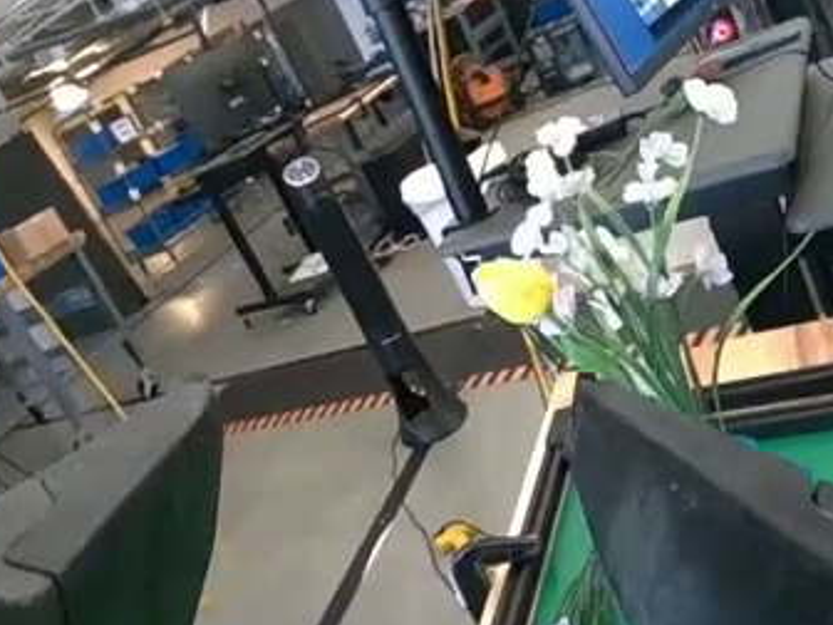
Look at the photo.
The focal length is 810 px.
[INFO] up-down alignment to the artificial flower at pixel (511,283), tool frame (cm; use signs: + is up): -10.1
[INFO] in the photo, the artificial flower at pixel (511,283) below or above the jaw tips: above
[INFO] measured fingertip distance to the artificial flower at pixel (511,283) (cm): 33.9
